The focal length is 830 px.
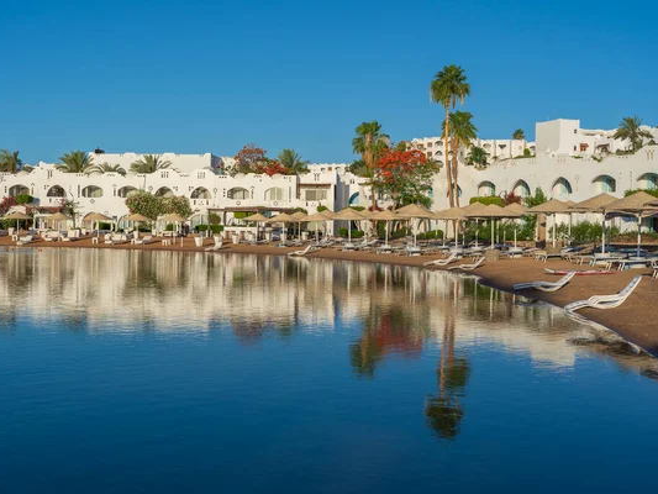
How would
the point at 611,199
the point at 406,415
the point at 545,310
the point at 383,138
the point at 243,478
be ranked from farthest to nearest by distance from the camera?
the point at 383,138
the point at 611,199
the point at 545,310
the point at 406,415
the point at 243,478

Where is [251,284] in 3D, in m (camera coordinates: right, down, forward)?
(-2.51, 1.22, 26.64)

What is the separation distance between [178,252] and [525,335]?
3492 centimetres

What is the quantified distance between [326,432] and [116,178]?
62.9m

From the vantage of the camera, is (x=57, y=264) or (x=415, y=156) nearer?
(x=57, y=264)

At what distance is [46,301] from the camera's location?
67.8 ft

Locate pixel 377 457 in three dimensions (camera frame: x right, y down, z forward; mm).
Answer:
(483, 2113, 8305)

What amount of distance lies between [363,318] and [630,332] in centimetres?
563

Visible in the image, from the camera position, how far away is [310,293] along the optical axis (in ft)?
78.7

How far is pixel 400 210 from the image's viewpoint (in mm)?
44184

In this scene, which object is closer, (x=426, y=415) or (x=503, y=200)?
(x=426, y=415)

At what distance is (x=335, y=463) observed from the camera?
811 centimetres

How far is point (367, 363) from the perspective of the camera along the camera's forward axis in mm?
12986

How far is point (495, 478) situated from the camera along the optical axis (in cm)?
781

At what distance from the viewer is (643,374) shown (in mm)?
12310

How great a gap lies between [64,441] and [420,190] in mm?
54863

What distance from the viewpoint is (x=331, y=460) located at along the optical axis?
26.9 feet

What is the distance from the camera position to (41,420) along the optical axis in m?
9.42

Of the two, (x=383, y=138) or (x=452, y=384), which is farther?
(x=383, y=138)

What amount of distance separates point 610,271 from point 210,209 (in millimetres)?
41227

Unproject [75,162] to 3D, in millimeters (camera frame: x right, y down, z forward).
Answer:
(-23085, -7714, 75055)

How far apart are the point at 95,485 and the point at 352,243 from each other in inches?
1583

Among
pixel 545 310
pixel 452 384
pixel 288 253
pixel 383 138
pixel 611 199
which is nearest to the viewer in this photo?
pixel 452 384
